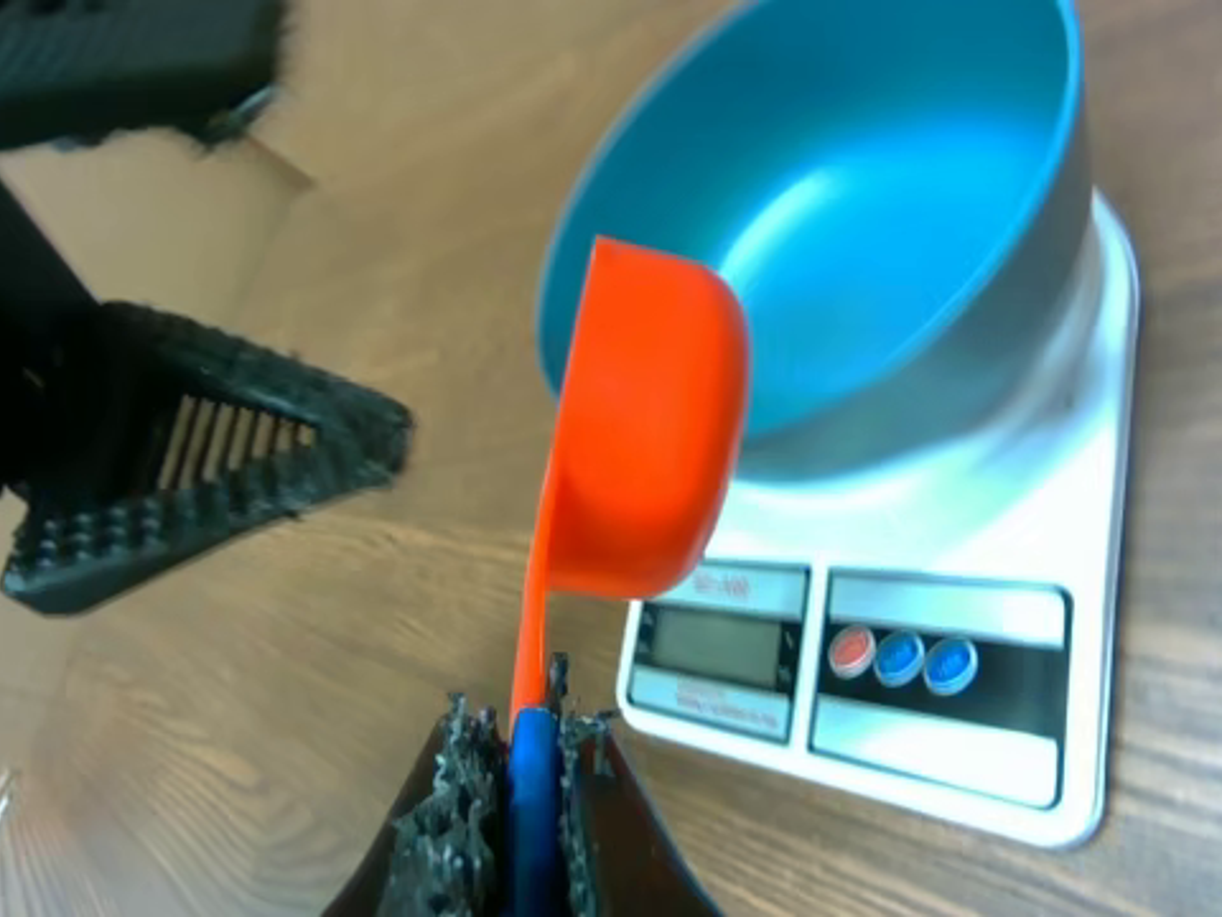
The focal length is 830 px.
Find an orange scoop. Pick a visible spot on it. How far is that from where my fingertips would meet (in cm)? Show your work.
Where the fingertips would meet: pixel (546, 758), depth ~ 9.5 cm
Orange scoop: pixel (653, 390), depth ~ 12.5 cm
Ahead = object depth - fingertip depth = 12.5 - 9.5 = 3.0 cm
Right of the fingertips ~ 1.6 cm
Down from the fingertips ~ -4.4 cm
Total distance = sqrt(ahead**2 + right**2 + down**2) = sqrt(3.0**2 + 1.6**2 + (-4.4)**2) = 5.6 cm
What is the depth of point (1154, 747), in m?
0.200
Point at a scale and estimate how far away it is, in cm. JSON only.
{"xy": [869, 653], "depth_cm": 23.9}
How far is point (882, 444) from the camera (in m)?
0.212
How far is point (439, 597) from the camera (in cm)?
43.0
